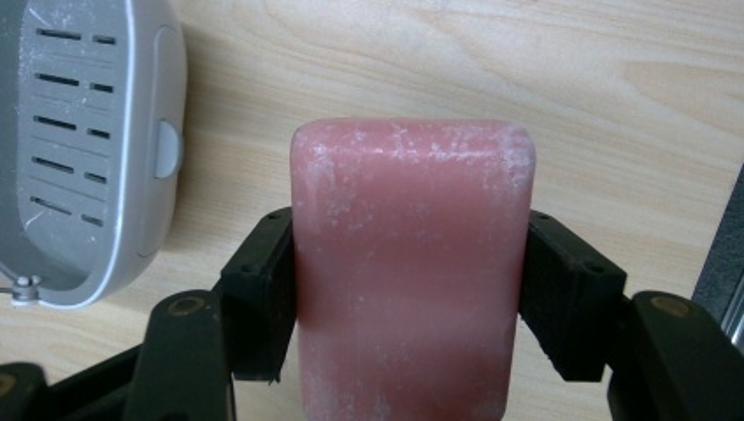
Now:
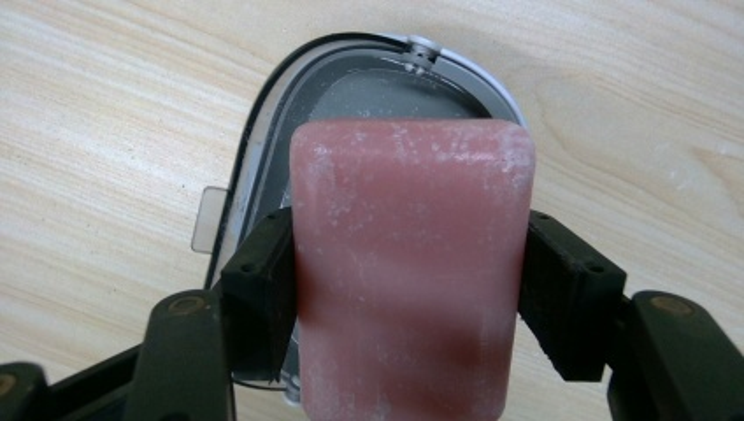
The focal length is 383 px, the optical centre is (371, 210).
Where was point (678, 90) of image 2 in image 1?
out of view
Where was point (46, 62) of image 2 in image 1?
out of view
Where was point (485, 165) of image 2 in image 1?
moved
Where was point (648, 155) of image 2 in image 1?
[375, 26]
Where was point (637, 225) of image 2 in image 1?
[387, 99]
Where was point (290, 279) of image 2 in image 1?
on the gripper
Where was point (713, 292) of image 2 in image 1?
hidden
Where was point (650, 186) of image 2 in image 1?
[387, 57]
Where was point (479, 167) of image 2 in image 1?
moved
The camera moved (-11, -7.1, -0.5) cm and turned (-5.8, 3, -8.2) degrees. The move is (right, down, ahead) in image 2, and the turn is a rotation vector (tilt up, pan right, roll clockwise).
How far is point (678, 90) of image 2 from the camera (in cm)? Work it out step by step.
Same point in image 1: out of view, so can't triangulate
Depth ≈ 15.1 cm
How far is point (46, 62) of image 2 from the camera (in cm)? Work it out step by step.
Same point in image 1: out of view, so can't triangulate
Depth ≈ 16.4 cm
